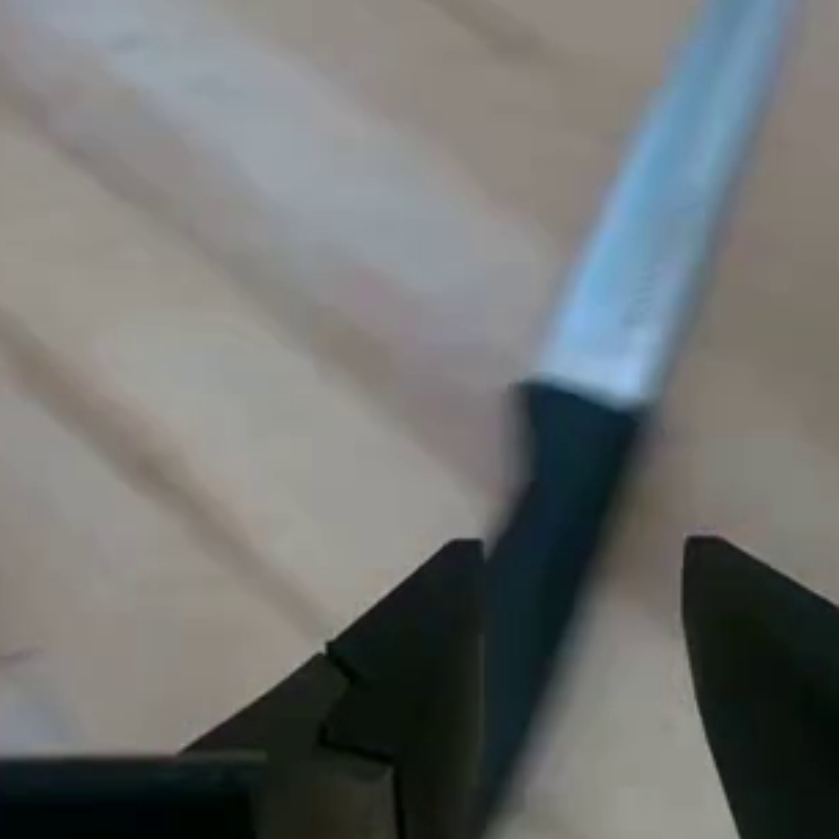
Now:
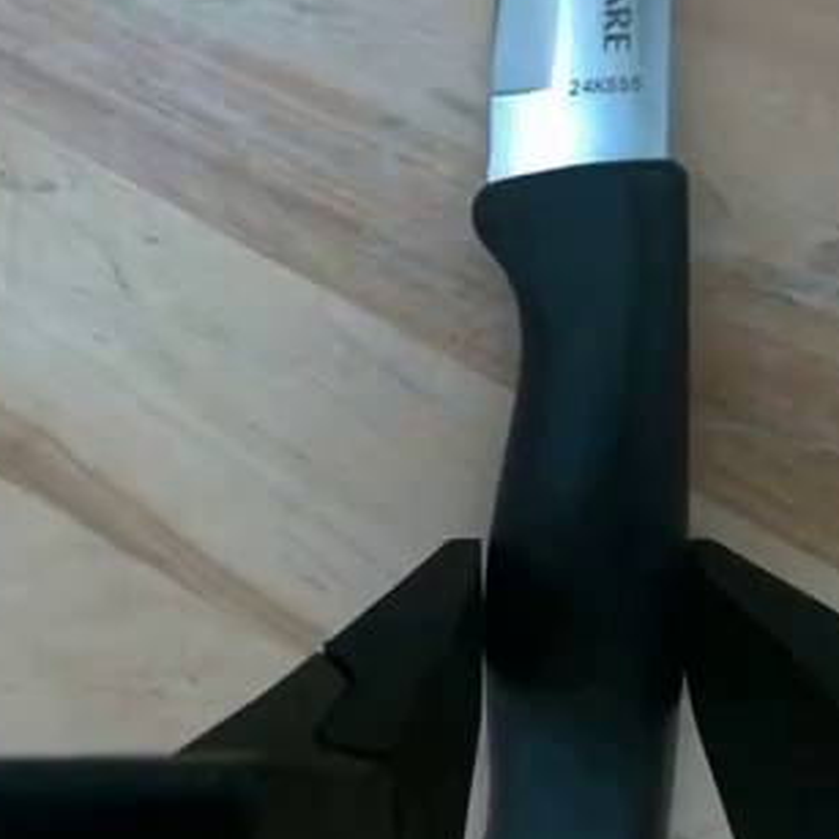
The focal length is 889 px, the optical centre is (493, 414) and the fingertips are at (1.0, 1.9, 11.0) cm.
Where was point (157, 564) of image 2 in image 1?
[237, 556]
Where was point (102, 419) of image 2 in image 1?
[221, 462]
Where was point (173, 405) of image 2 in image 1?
[265, 465]
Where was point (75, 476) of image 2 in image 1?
[197, 494]
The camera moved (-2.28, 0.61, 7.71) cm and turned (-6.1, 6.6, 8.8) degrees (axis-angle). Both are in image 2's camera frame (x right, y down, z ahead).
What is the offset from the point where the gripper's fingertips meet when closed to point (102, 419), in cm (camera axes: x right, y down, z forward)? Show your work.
In image 1: (221, 462)
Lens distortion: small
Without the rotation = (221, 462) rotated by (6.1, -6.6, -8.8) degrees = (109, 418)
Disparity in x = 109 − 102 = 7 px, too small to triangulate
Estimated depth ≈ 9.6 cm
Right of the camera = (x − centre x) × depth / focal length = (102 − 493) × 9.6 / 889 = -4.2 cm
Down from the camera = (y − centre y) × depth / focal length = (419 − 414) × 9.6 / 889 = 0.1 cm
Offset = (right, down, depth) − fingertips = (-4.2, 0.1, 9.6) − (1.0, 1.9, 11.0) = (-5.2, -1.8, -1.4) cm
Is that point where the fingertips would close? no
